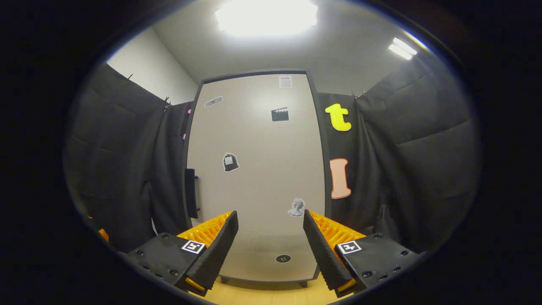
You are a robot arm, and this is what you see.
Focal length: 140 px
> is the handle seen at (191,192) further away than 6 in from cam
Yes.
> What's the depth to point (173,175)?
Roughly 34.3 in.
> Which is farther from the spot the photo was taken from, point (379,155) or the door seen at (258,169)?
Point (379,155).
